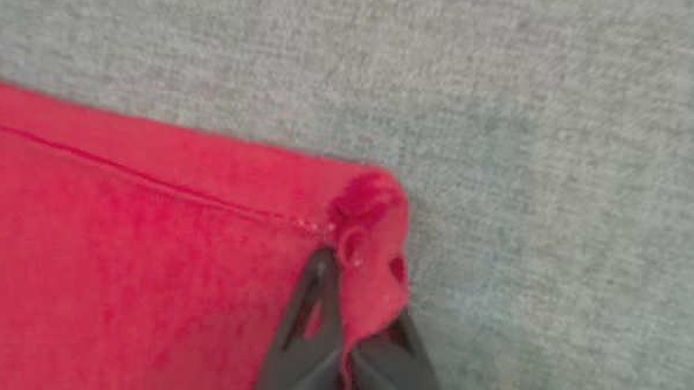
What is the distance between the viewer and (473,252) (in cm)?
9.7

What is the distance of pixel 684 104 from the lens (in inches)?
3.61

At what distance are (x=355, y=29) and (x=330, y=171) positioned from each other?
0.080 feet

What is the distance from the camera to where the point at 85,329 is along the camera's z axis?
0.10 metres

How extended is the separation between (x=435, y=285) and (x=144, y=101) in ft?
0.20

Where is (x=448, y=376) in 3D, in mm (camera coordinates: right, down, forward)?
(17, 31, 98)

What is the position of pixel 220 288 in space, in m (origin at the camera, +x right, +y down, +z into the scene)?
(-0.022, 0.016, 0.099)

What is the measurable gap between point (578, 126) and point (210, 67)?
0.06 metres

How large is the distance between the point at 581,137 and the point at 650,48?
1.7 cm

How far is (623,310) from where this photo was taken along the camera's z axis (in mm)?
94

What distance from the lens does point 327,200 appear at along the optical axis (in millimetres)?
96

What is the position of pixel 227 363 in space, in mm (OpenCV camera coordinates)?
(-21, 30, 99)

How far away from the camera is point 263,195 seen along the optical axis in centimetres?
9.7

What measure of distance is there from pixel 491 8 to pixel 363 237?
0.04 m

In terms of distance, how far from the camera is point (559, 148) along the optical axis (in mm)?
94

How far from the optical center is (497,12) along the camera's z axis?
95 millimetres

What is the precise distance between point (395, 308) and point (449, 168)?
27 mm

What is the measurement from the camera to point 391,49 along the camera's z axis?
0.10m
